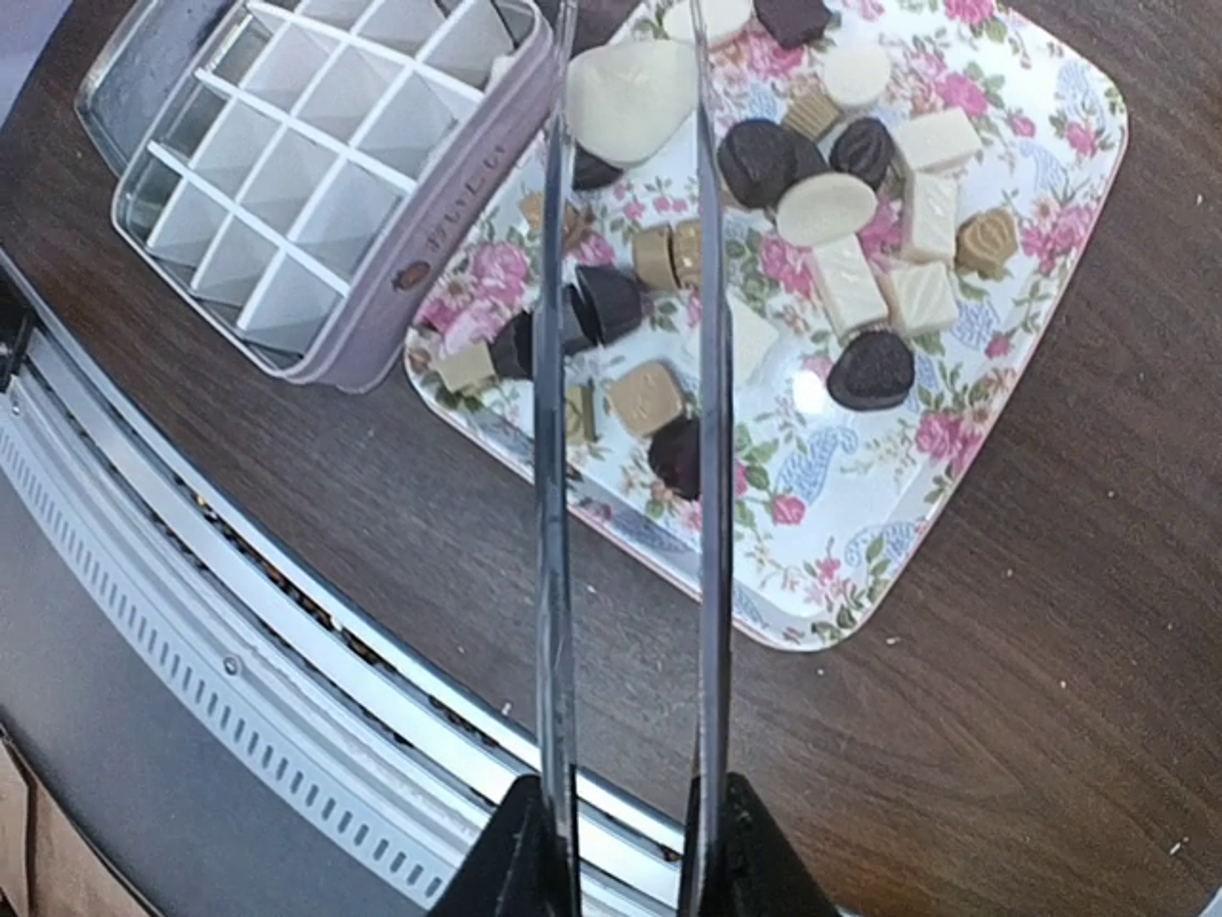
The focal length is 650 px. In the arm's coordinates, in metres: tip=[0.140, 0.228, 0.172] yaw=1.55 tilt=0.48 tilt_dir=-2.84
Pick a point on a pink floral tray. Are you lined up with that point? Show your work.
Pink floral tray: at (842, 491)
Going straight down, the gripper lands at: (696, 606)
Offset right in the picture ≈ 0.058 m
Offset up in the picture ≈ 0.044 m
Picture right, in the arm's axes = (cos(yaw), sin(yaw)) = (cos(1.55), sin(1.55)) = (0.021, 1.000)
Picture up, in the arm's axes = (-sin(yaw), cos(yaw)) = (-1.000, 0.021)
Move = offset right × picture right + offset up × picture up = 0.058 × (0.021, 1.000) + 0.044 × (-1.000, 0.021) = (-0.043, 0.059) m
Target = tip + move = (0.140, 0.228) + (-0.043, 0.059) = (0.097, 0.287) m
Length of the move = √((-0.043)² + 0.059²) = 0.073 m
Lined up (within 0.02 m)? 0.073 ≥ 0.02, so no
